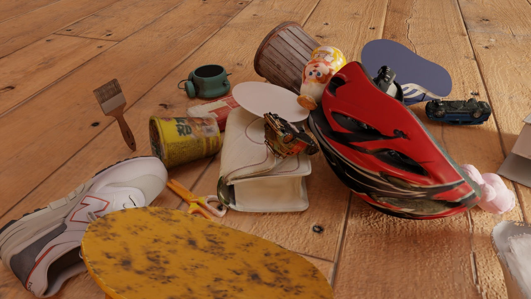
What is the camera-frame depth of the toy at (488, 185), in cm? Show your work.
Edge pixels: (472, 165), (493, 213)
Actual size across the view ~ 7.9 cm
Size in the image = sqrt((493 - 472)**2 + (213 - 165)**2) = 52 px
Focal length ~ 380 px
Distance = focal length * actual size / size in the image = 380 * 7.9 / 52 = 57.7 cm
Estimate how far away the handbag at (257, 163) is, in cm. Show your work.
Edge pixels: (242, 107), (243, 212)
Actual size across the view ~ 17.1 cm
Size in the image = sqrt((243 - 242)**2 + (212 - 107)**2) = 105 px
Distance = focal length * actual size / size in the image = 380 * 17.1 / 105 = 61.9 cm
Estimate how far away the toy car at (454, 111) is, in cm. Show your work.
Edge pixels: (425, 111), (491, 111)
Actual size across the view ~ 13.3 cm
Size in the image = 491 - 425 = 66 px
Distance = focal length * actual size / size in the image = 380 * 13.3 / 66 = 76.6 cm
